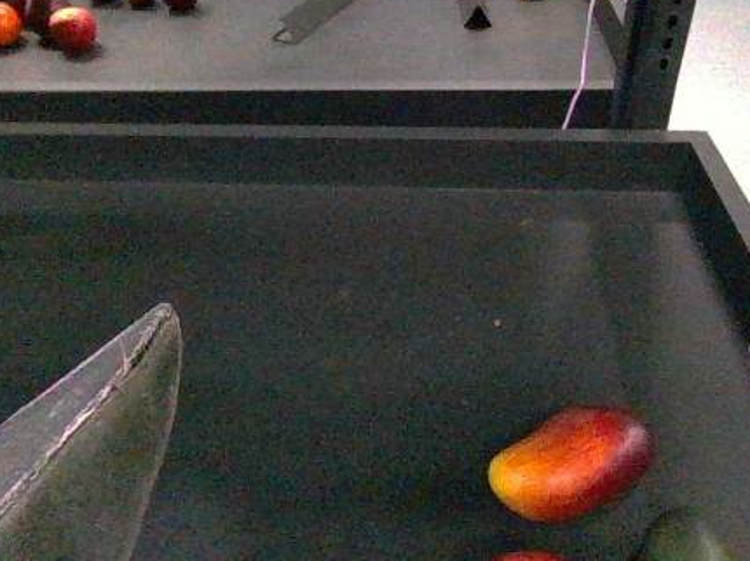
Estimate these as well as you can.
(1) whats the distance to the dark green fruit located at [681, 560] from the gripper fingers
1) 26.6cm 2) 40.6cm
Solution: 2
